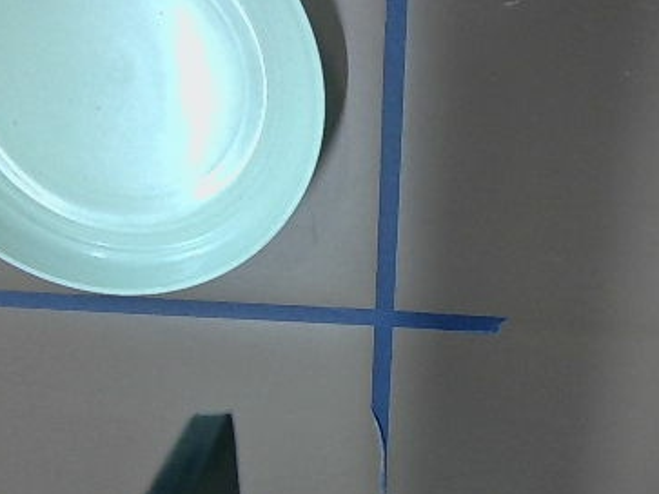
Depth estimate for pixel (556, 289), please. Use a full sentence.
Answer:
From the viewpoint of this photo, pixel (556, 289) is 0.423 m away.
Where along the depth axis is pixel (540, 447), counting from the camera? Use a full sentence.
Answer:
The distance from the camera to pixel (540, 447) comes out to 0.465 m.
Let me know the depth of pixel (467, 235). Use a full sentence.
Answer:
The depth of pixel (467, 235) is 0.416 m.
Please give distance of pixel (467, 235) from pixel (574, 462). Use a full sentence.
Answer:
The direct distance between pixel (467, 235) and pixel (574, 462) works out to 0.153 m.
